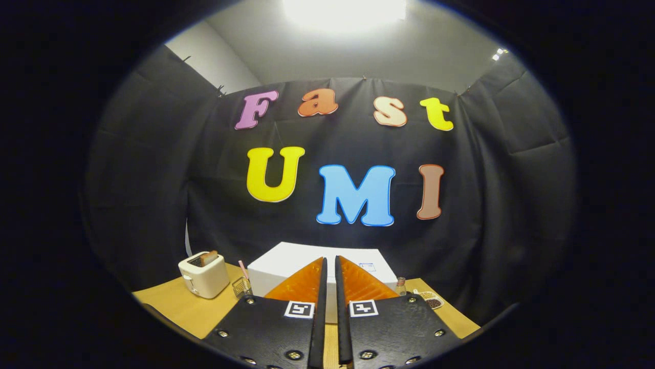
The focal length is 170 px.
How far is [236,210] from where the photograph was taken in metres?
0.752

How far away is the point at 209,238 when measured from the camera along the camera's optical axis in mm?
741

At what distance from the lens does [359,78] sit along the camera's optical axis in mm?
808

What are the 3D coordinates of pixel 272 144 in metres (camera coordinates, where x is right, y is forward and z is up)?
(-0.304, 0.787, 0.271)

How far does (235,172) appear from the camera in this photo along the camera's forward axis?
773 mm

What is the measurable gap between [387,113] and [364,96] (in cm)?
17.5

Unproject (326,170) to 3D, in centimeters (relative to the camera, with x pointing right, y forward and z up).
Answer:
(-2.5, 74.0, 10.6)

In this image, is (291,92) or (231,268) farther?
(291,92)

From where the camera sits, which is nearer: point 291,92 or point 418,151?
point 418,151

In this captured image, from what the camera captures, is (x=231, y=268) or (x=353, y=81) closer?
(x=231, y=268)

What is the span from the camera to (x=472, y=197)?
0.660 m

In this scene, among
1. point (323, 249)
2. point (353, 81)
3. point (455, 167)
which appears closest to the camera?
point (323, 249)

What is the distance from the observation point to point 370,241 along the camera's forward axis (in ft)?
2.270

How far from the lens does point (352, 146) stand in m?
0.743

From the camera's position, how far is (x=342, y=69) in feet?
5.169

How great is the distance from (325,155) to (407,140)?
1.326ft

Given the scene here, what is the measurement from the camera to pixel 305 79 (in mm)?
844

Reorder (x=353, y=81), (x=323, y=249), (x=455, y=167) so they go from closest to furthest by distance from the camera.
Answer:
(x=323, y=249) < (x=455, y=167) < (x=353, y=81)

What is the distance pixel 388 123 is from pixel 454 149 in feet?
1.298

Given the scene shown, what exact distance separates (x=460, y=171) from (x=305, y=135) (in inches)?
32.78

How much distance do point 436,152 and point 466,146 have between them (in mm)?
249

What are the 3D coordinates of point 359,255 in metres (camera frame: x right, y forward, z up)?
(0.096, 0.544, -0.261)

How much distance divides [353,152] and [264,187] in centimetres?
45.7
